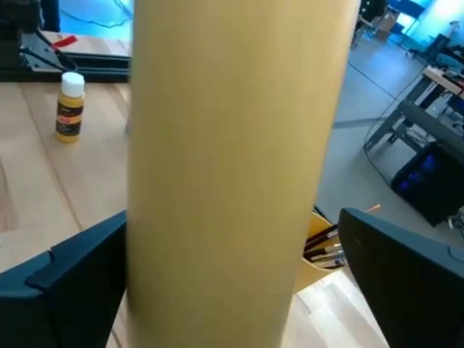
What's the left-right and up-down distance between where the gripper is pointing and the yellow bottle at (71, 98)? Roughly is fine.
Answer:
Aligning the claw with the yellow bottle at (71, 98) in the gripper's frame takes 0.20m to the left and 0.00m up.
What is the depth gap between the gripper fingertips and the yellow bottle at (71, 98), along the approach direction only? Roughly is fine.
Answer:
The gripper's remaining advance to be level with the yellow bottle at (71, 98) is 0.32m.
